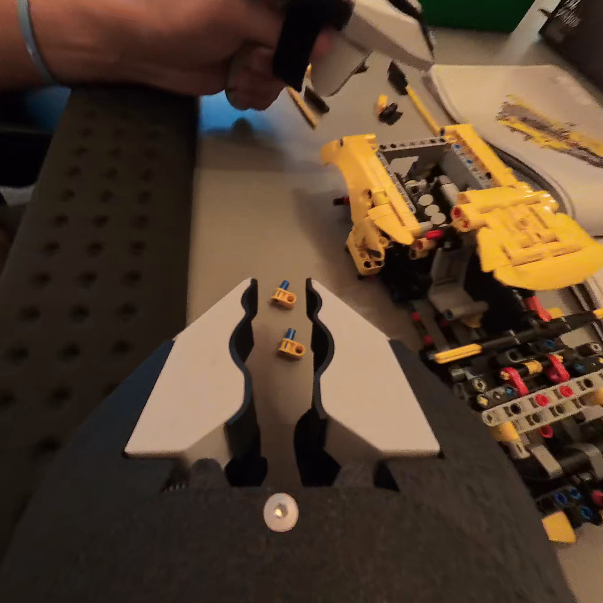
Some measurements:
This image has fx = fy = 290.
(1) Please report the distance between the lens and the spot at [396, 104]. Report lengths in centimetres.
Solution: About 30.3 cm from the camera.
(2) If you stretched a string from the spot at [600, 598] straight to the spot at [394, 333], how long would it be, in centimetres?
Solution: 15.3 cm
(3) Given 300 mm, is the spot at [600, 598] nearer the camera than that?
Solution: yes
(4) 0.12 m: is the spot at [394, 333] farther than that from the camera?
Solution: yes
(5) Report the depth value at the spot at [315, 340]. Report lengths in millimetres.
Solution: Approximately 109 mm.
